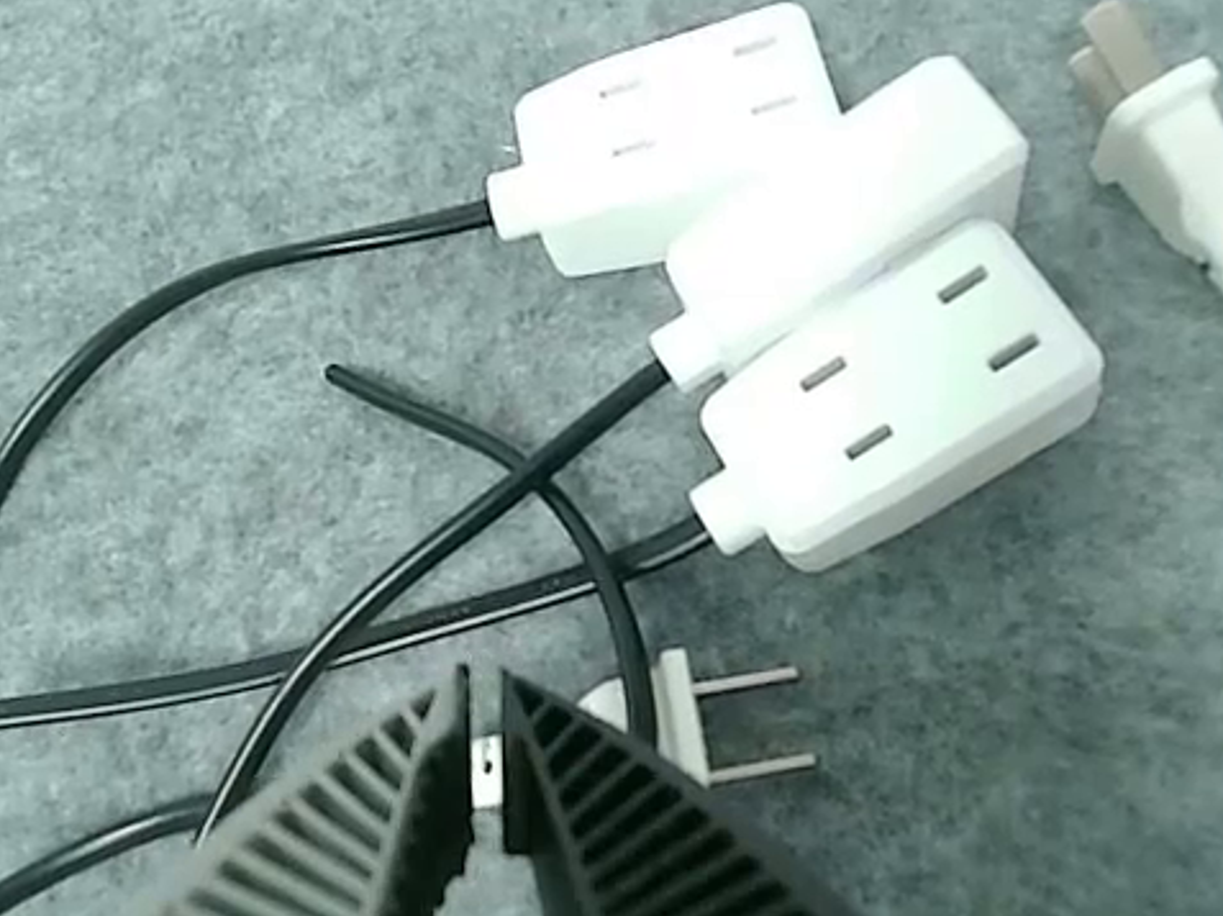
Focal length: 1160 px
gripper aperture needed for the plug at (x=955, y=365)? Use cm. 2.8
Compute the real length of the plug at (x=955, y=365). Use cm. 4.9
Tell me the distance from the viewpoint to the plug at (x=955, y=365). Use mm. 137
